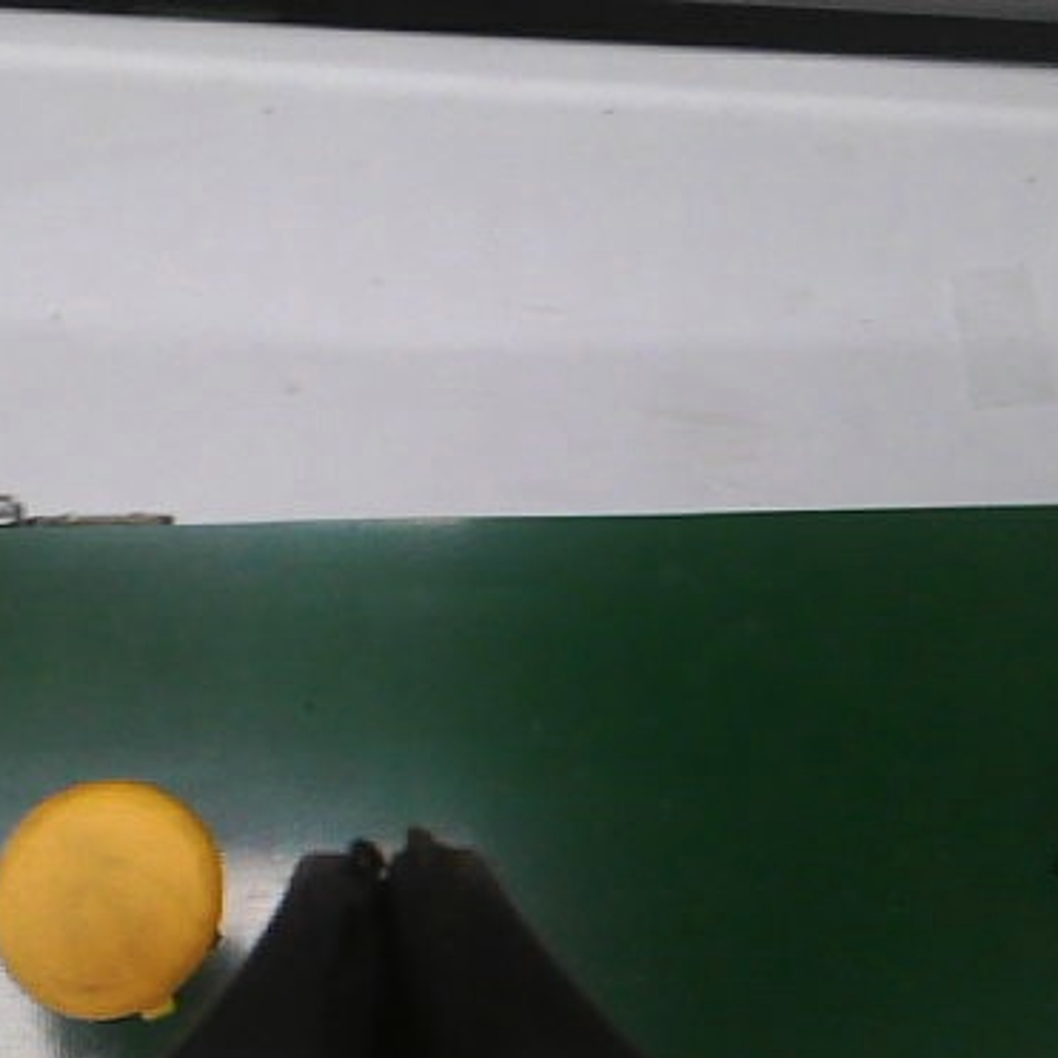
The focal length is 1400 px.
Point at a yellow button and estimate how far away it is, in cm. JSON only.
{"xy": [109, 868], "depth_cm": 24.0}
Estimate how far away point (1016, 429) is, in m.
0.445
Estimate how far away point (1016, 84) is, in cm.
47.4
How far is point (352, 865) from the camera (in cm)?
10.9
